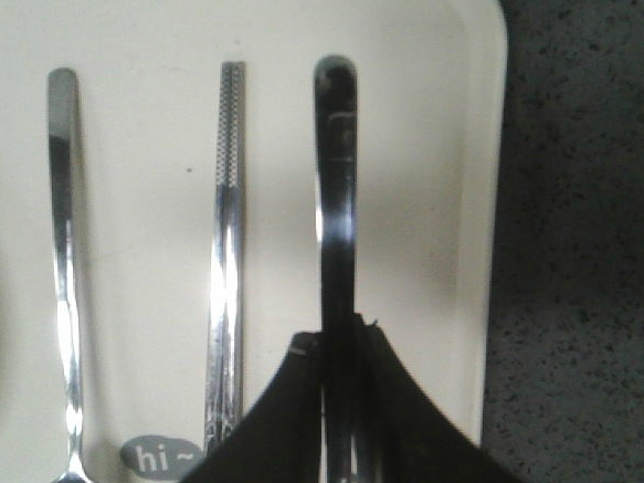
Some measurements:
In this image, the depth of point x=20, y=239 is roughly 19.8 centimeters.
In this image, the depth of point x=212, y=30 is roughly 17.9 centimeters.
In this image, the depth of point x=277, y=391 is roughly 8.9 centimeters.
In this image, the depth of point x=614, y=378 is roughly 18.8 centimeters.
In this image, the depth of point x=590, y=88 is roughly 17.3 centimeters.
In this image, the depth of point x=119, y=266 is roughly 19.7 centimeters.
